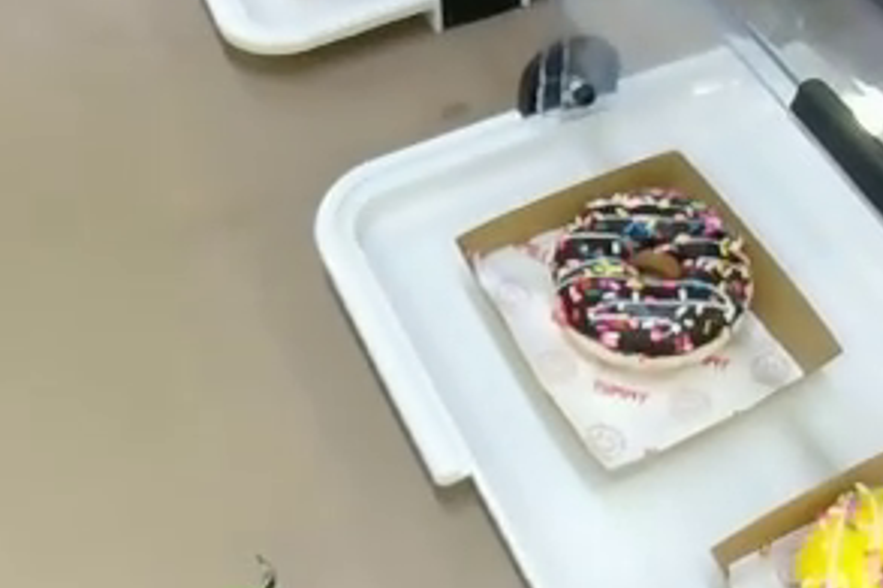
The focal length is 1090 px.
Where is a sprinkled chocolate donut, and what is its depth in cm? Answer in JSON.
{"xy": [652, 272], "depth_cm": 50.3}
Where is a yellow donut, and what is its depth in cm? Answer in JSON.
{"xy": [878, 538], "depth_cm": 42.7}
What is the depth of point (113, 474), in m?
0.471
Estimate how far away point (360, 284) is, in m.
0.503
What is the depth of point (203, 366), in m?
0.507
